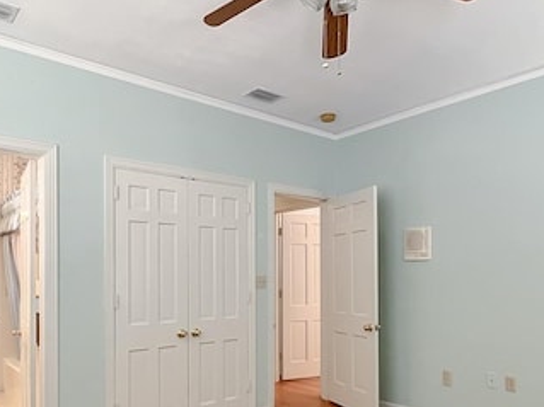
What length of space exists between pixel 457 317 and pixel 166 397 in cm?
254

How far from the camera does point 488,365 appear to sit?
3.64 meters

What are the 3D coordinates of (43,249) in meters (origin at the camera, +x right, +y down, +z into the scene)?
(-1.54, 0.32, 2.98)

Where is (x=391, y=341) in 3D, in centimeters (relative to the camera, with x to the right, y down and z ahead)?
(114, 136, 432)

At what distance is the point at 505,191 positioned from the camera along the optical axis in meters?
3.77

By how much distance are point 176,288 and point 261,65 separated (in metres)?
1.82

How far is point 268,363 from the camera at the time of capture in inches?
163

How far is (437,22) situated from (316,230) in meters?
3.66

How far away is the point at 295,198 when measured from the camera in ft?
16.0

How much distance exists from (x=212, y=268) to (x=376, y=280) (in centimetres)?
148

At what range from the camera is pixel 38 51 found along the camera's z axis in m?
3.16

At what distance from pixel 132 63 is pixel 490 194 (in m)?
2.97

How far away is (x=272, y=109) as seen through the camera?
4403 millimetres

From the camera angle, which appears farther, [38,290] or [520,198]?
[520,198]

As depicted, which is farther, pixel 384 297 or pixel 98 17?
pixel 384 297

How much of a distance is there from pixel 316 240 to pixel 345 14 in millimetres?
4219

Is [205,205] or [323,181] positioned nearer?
[205,205]

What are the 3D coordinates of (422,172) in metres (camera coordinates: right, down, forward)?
(1.35, -0.24, 4.33)

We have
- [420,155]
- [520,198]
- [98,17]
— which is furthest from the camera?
[420,155]

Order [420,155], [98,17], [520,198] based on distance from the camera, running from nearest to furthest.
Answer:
[98,17]
[520,198]
[420,155]

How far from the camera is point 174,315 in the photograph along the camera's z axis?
11.7 ft

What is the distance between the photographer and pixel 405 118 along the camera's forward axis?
4517mm

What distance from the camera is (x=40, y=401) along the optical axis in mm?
2859
